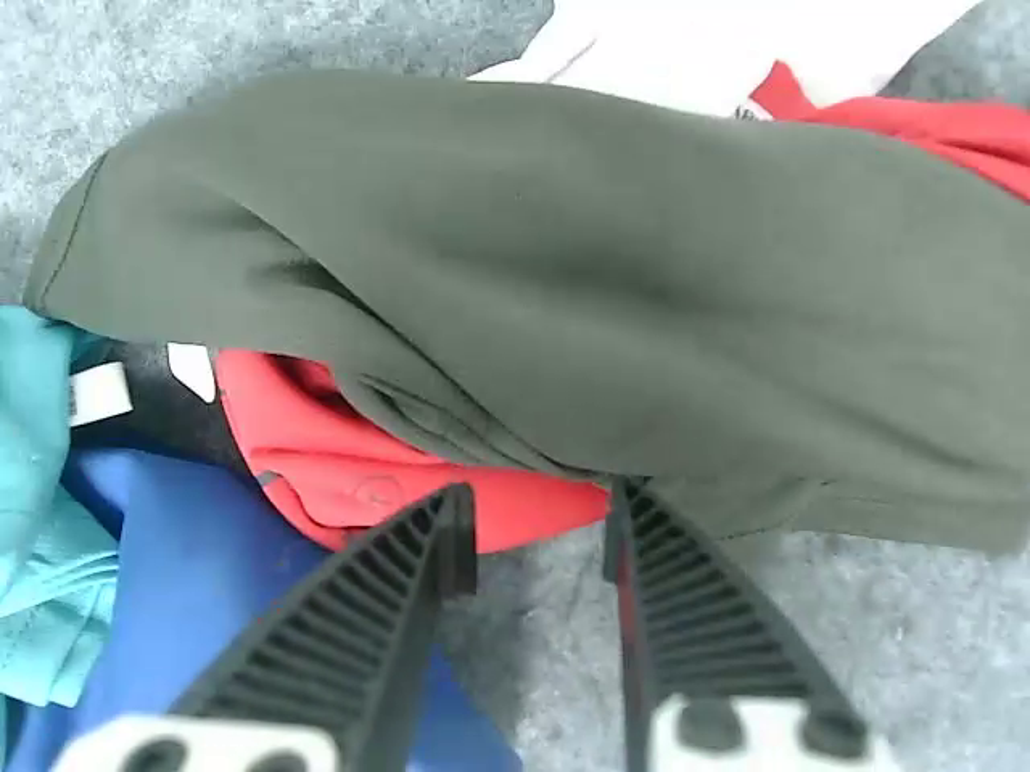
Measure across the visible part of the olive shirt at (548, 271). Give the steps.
True span ≈ 7.5 cm
Edge pixels: (520, 466), (575, 91)
Span in pixels = √((575 - 520)² + (466 - 91)²) = 379 px
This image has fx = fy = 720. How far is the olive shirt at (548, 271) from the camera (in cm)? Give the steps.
Distance from the camera = focal length · true span / span in pixels = 720 · 7.5 / 379 = 14.2 cm
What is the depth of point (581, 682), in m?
0.218
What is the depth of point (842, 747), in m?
0.073
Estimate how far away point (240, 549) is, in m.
0.174
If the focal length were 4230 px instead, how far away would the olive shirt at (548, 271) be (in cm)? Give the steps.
Distance from the camera = focal length · true span / span in pixels = 4230 · 7.5 / 379 = 83.7 cm
